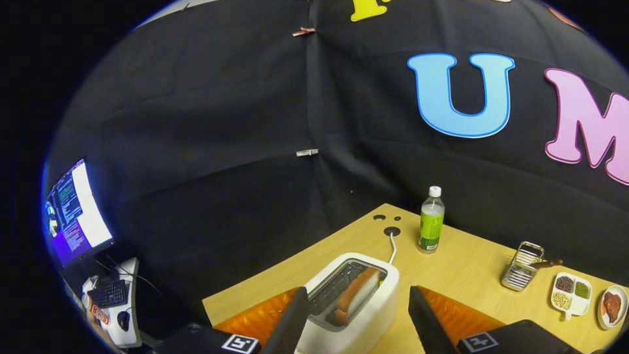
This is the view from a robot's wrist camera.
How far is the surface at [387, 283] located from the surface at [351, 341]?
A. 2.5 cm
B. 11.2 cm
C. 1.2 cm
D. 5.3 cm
B
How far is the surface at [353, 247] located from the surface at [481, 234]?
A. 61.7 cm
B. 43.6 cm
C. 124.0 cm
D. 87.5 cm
B
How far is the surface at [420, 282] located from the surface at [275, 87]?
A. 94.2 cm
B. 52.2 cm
A
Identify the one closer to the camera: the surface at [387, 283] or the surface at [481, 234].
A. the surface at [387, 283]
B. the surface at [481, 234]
A
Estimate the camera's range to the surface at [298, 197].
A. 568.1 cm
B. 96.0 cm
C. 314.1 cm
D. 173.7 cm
B
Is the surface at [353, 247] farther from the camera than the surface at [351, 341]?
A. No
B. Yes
B
